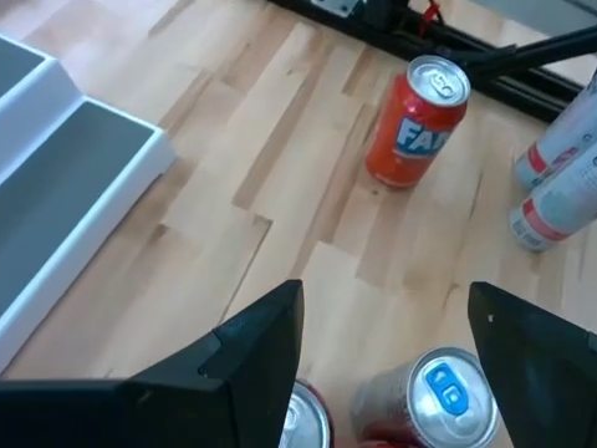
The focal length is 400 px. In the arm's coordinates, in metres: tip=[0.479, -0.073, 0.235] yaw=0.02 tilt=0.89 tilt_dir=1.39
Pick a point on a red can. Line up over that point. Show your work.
Red can: at (423, 113)
Spot straight below the gripper: (290, 399)
Offset right in the image ~ 0.076 m
Offset up in the image ~ 0.200 m
Image right, in the arm's axes = (cos(yaw), sin(yaw)) = (cos(0.02), sin(0.02)) = (1.000, 0.020)
Image up, in the arm's axes = (-sin(yaw), cos(yaw)) = (-0.020, 1.000)
Move = offset right * image right + offset up * image up = 0.076 * (1.000, 0.020) + 0.200 * (-0.020, 1.000) = (0.072, 0.202) m
New position = tip + move = (0.479, -0.073) + (0.072, 0.202) = (0.551, 0.129) m
Distance to move = sqrt(0.072**2 + 0.202**2) = 0.214 m
Lined up to begin with (within 0.02 m)? 0.214 >= 0.02, so no
